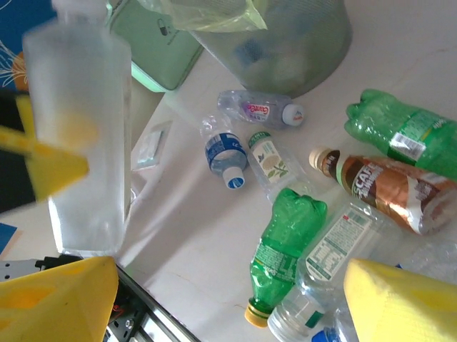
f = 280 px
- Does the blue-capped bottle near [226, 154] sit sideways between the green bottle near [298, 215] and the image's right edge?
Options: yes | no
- no
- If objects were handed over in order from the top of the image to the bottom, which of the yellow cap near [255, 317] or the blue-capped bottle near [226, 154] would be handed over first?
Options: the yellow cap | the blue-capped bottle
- the blue-capped bottle
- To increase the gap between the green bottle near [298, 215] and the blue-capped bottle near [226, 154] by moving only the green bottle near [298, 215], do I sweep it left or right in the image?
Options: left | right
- right
